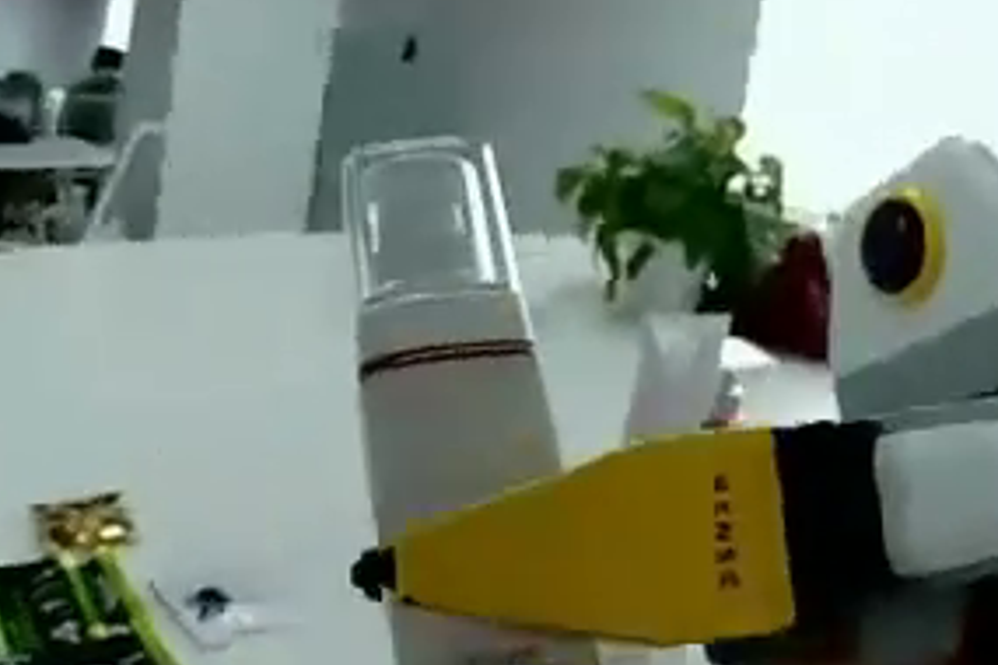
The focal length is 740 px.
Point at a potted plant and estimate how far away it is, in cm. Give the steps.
Position in the image: (681, 218)
Edge pixels: (617, 147), (747, 288)
Span in the image = sqrt((747 - 617)^2 + (288 - 147)^2) = 192 px
Real span: about 29.6 cm
Distance from the camera = focal length * real span / span in the image = 740 * 29.6 / 192 = 114.1 cm
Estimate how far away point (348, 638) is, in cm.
36.8
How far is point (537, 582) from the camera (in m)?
0.085
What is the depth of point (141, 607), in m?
0.348
